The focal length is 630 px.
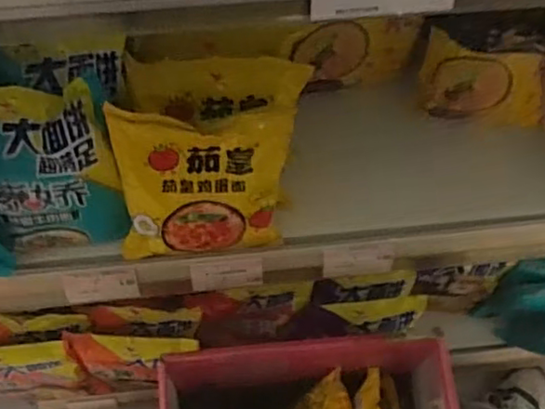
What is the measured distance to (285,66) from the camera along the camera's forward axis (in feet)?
1.713

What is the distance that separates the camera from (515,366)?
103.4cm

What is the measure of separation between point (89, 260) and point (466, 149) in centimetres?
44.9

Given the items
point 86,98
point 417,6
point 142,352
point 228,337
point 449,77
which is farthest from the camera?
point 228,337

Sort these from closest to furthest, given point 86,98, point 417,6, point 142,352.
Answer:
1. point 417,6
2. point 86,98
3. point 142,352

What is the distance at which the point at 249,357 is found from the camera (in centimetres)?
67.0

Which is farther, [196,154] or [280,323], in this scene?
[280,323]

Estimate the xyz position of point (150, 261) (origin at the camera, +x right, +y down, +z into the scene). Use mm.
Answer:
(-117, 55, 593)

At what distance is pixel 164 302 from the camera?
774 millimetres

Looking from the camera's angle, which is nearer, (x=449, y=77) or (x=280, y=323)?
(x=449, y=77)

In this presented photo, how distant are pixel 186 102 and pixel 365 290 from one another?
0.405 meters

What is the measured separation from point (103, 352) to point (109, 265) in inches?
8.87

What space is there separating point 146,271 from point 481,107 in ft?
1.189

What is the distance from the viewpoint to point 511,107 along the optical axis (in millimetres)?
619

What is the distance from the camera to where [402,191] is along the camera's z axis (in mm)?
787

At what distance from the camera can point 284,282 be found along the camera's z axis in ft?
2.590

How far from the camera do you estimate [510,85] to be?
604mm

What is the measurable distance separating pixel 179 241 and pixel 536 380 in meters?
0.765

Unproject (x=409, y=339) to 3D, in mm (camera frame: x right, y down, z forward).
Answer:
(145, 143, 656)

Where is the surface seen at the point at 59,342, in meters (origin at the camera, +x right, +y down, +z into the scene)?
(-0.252, 0.163, 0.724)

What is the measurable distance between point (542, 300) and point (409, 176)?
268 millimetres

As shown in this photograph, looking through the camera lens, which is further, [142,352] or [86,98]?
[142,352]

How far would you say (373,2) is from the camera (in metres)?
0.311
